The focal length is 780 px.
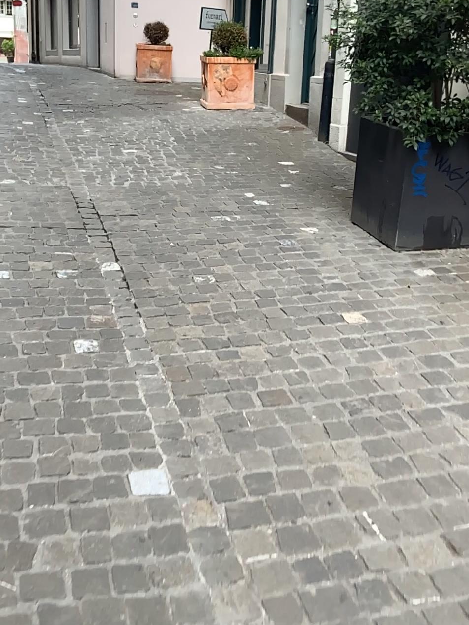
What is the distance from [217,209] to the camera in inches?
184

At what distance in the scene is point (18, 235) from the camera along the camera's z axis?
397 cm

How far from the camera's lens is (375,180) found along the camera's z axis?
4067mm

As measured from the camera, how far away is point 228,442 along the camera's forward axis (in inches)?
93.8

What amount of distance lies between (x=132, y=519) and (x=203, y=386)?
28.3 inches

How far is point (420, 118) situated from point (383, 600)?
8.06ft

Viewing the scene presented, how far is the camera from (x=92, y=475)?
7.16 feet

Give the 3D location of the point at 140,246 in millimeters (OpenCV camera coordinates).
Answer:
(-480, -335, 3965)

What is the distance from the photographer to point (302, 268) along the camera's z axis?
12.2 ft

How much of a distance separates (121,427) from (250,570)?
27.6 inches

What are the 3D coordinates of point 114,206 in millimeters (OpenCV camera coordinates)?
(-718, -635, 4644)

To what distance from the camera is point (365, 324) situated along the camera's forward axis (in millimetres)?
3150

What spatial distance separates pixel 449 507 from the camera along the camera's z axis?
2120 millimetres

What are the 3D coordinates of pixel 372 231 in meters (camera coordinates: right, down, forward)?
(0.73, -0.43, 4.14)

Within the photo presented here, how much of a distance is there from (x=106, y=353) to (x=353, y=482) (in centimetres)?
108

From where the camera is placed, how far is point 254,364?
111 inches
